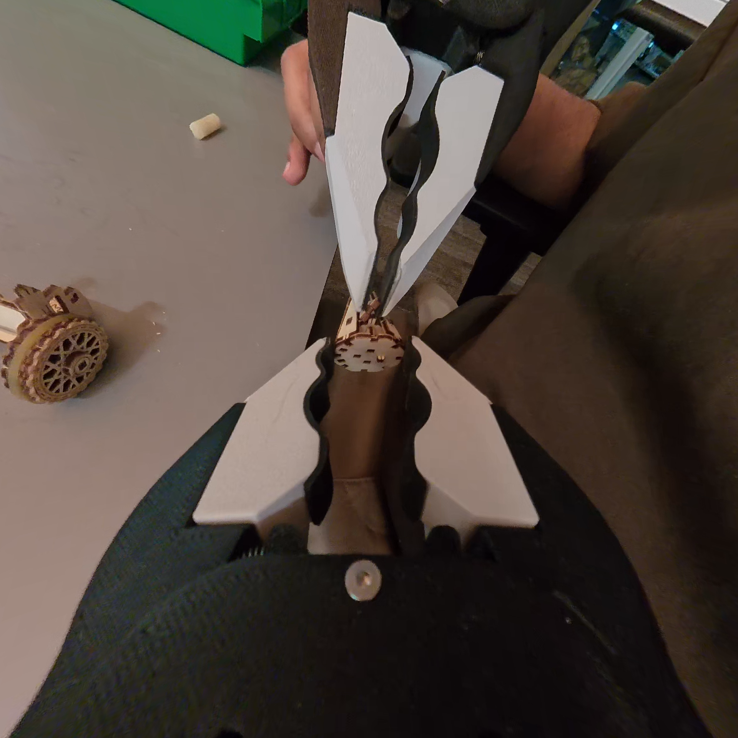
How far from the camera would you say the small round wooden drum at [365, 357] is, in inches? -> Close to 5.7 in.
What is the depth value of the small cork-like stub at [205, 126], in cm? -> About 23.0 cm.
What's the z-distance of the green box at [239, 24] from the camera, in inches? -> It's roughly 11.0 in from the lens.
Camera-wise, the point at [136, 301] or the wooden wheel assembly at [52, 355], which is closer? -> It's the wooden wheel assembly at [52, 355].
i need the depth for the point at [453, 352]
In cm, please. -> Looks like 23.4 cm.
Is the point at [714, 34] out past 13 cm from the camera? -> yes
